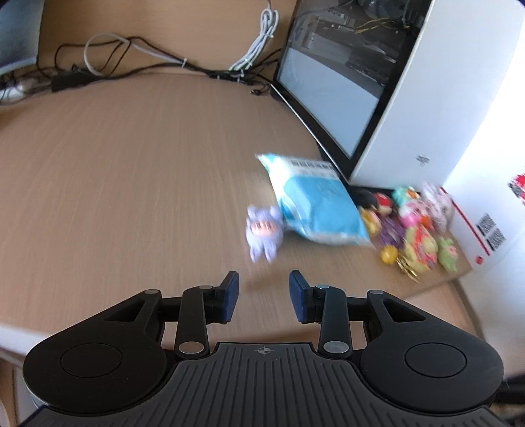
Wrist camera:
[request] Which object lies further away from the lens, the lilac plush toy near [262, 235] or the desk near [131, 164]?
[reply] The desk
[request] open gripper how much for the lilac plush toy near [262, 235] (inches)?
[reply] About 1.2 in
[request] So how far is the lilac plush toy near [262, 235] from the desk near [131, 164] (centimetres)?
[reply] About 17.2 cm
